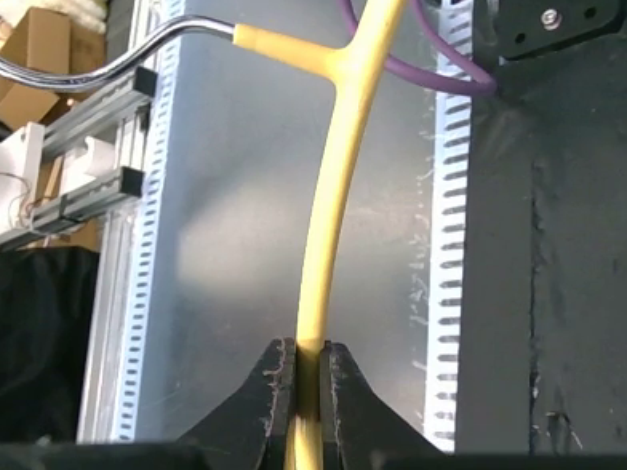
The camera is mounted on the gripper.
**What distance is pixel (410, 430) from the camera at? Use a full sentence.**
Pixel (410, 430) sits 89 millimetres from the camera.

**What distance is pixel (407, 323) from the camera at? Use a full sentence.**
Pixel (407, 323) sits 386 millimetres from the camera.

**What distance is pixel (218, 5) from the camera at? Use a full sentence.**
Pixel (218, 5) sits 651 millimetres from the camera.

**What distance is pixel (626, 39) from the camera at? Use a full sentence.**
Pixel (626, 39) sits 323 millimetres from the camera.

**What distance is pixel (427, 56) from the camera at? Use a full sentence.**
Pixel (427, 56) sits 425 millimetres from the camera.

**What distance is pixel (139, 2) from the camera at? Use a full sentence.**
Pixel (139, 2) sits 799 millimetres from the camera.

